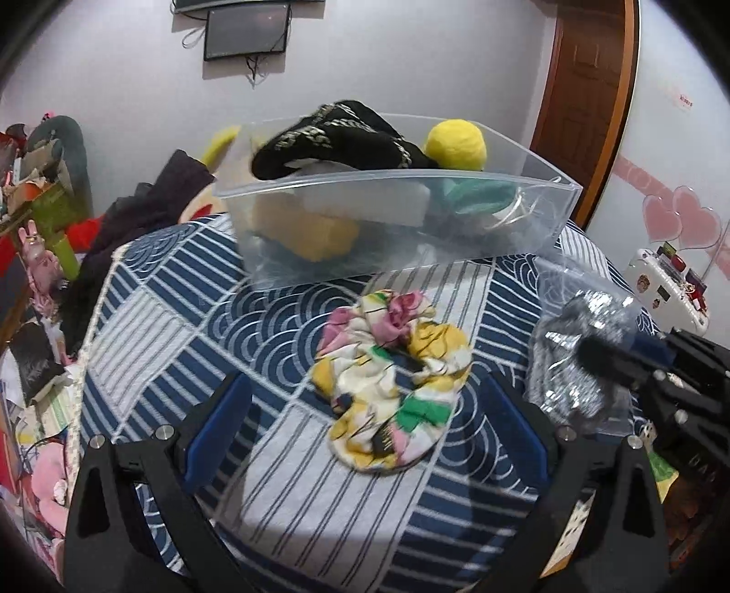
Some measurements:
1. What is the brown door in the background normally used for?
Entering and leaving a room
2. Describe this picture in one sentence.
A floral scrunchie lies on a blue and white patterned cloth in front of a clear plastic bin of assorted items, with black gripper fingers on either side.
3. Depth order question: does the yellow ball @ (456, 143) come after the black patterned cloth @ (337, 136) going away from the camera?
yes
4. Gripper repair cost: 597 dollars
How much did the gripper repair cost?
The gripper repair cost 597 dollars.
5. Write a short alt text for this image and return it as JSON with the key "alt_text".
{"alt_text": "Robot gripper over a colourful floral scrunchie on a blue and white patterned cloth, with a clear bin behind it"}
